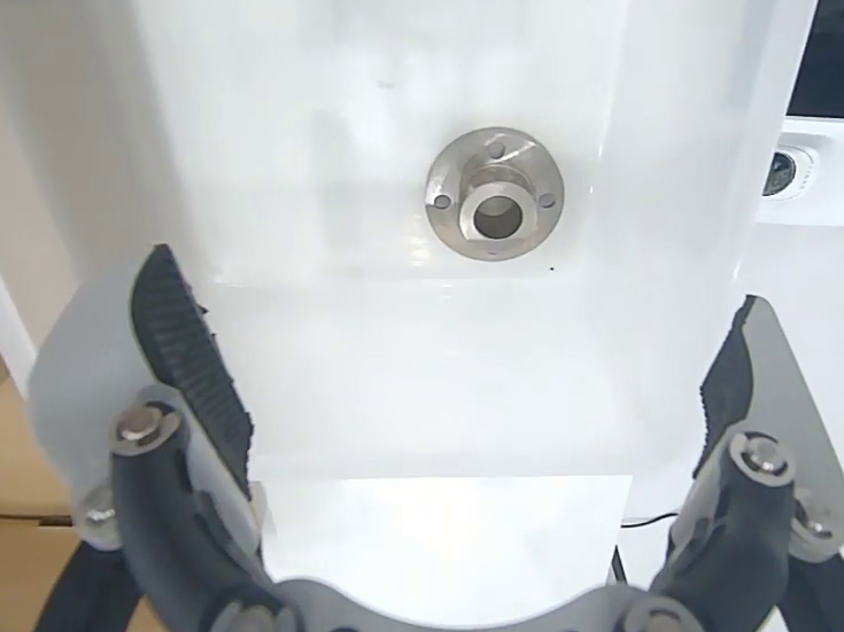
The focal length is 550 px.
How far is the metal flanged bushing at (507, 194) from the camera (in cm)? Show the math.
Physical span: about 5.4 cm
Opposite edges: (425, 194), (563, 194)
Span in pixels = 563 - 425 = 138 px
Distance = focal length * physical span / span in pixels = 550 * 5.4 / 138 = 21.5 cm
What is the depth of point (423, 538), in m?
0.360
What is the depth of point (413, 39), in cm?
19.4
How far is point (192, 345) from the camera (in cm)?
9.8
